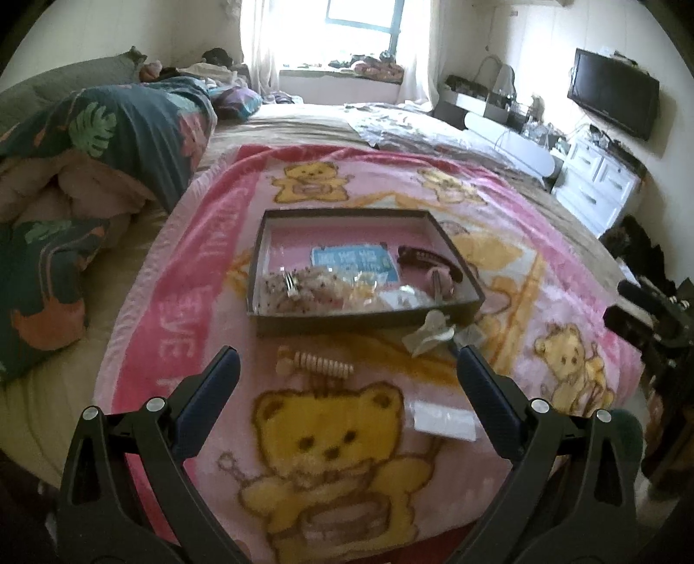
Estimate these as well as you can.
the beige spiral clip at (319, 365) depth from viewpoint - 26.2 centimeters
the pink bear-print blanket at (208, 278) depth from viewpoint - 35.5 centimeters
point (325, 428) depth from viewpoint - 22.3 centimeters
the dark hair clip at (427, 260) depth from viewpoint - 39.3 centimeters
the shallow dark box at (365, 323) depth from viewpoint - 30.4 centimeters
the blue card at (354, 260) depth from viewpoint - 40.1 centimeters
